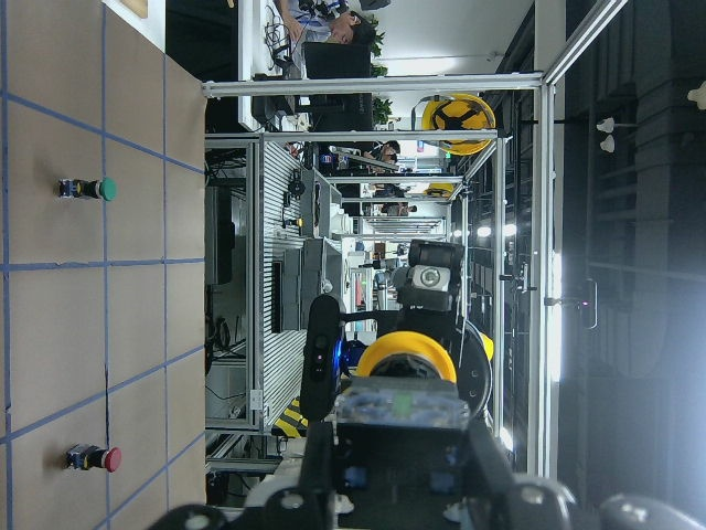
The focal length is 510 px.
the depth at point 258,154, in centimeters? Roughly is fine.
210 centimeters.
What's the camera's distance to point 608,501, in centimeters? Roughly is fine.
10 centimeters.
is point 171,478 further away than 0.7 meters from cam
Yes.
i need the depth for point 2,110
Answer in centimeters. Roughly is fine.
71 centimeters.
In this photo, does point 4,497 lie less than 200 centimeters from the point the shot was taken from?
Yes.
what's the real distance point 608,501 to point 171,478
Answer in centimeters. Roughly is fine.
133 centimeters.
